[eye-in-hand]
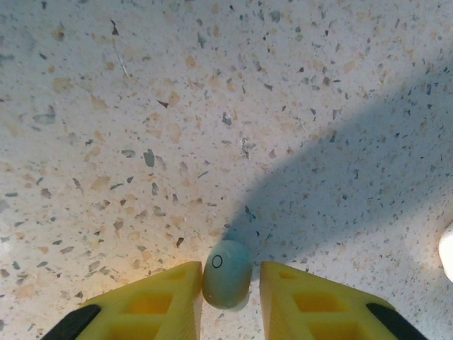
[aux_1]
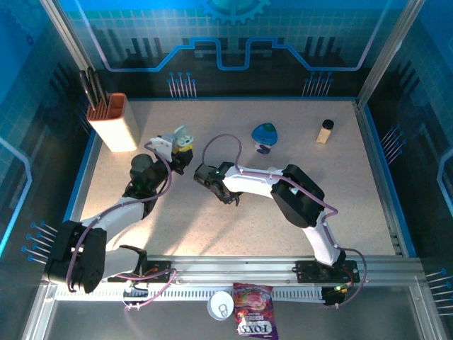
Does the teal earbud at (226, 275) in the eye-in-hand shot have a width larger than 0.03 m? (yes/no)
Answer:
No
